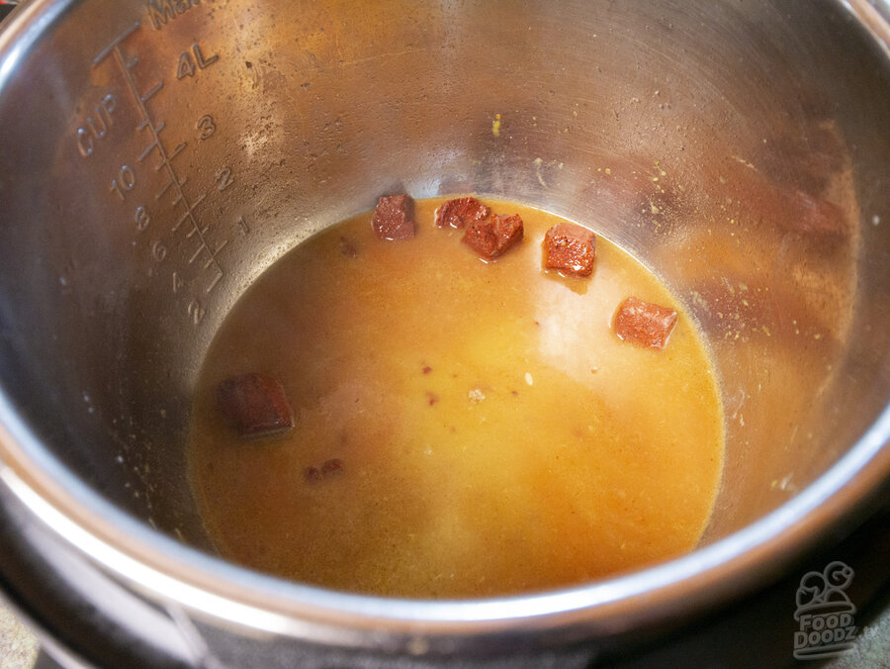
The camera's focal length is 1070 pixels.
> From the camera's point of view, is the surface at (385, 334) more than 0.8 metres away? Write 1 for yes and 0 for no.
0
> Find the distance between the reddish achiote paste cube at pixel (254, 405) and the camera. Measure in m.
0.358 metres from the camera.
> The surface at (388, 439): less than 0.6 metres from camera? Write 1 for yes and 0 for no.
1
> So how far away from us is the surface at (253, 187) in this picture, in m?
About 0.400 metres from the camera.
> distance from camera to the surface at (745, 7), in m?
Roughly 0.336 metres from the viewpoint.
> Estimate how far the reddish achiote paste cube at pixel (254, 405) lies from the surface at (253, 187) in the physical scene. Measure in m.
About 0.090 metres.
